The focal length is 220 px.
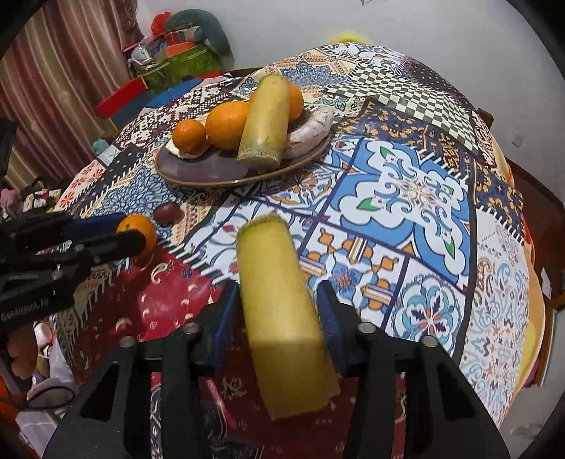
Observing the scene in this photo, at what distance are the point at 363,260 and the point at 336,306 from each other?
4.8 cm

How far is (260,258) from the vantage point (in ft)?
0.37

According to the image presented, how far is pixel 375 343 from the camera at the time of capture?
6.5 centimetres

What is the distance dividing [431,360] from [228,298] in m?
0.09

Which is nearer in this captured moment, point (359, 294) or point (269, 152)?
point (359, 294)

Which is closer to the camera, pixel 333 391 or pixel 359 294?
pixel 333 391

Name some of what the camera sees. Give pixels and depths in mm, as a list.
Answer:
- brown plate (212, 172): 202 mm
- yellow-green cane stick (279, 300): 98 mm

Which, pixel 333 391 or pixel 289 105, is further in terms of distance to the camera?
pixel 289 105

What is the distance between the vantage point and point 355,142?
19.7 cm

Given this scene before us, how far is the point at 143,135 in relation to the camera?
27.5 cm

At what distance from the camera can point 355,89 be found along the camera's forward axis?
0.29 metres

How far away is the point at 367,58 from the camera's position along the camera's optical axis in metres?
0.34

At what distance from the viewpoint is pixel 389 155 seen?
0.18 m

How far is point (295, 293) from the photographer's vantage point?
0.10 m

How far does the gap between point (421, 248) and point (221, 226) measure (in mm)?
148

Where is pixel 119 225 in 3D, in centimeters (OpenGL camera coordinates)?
(-11.7, 0.7, -13.4)

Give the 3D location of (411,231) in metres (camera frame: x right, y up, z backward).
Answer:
(0.096, 0.002, -0.134)

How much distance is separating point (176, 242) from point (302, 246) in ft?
0.33
